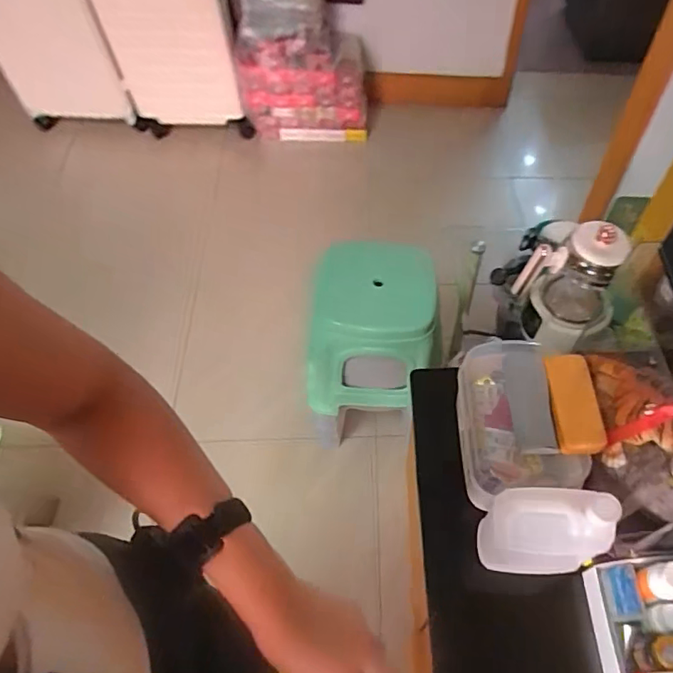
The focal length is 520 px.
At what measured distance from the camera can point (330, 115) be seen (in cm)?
211.0

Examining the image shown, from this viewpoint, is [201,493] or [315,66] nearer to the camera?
[201,493]

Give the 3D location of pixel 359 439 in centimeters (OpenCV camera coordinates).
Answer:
(7.4, 29.9, 146.5)

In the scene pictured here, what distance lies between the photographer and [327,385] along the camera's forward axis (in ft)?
4.022

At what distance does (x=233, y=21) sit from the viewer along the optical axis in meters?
1.884

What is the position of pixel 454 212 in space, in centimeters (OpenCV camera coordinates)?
(42.7, -42.4, 185.0)

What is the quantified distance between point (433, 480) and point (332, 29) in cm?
178.3

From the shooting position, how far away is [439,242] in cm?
137.8

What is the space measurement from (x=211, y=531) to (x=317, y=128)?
1.971 metres

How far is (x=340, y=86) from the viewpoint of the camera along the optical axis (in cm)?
200.2

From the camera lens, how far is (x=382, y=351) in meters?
1.110

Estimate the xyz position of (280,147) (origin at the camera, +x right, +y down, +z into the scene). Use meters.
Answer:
(-0.186, -0.707, 2.170)

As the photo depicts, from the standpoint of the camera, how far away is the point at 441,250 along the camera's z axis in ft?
4.586

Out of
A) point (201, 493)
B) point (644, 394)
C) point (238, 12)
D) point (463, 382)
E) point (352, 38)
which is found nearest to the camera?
point (201, 493)

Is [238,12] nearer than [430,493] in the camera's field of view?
No

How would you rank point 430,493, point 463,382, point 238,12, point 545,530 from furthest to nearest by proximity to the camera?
point 238,12, point 430,493, point 463,382, point 545,530

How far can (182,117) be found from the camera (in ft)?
6.831

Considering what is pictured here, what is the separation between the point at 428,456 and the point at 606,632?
0.460 metres

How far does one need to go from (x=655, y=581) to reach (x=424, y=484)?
0.493 meters

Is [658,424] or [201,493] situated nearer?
[201,493]

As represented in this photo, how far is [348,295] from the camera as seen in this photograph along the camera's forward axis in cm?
113.0

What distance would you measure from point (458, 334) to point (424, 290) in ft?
1.268

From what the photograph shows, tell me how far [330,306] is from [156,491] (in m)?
0.732
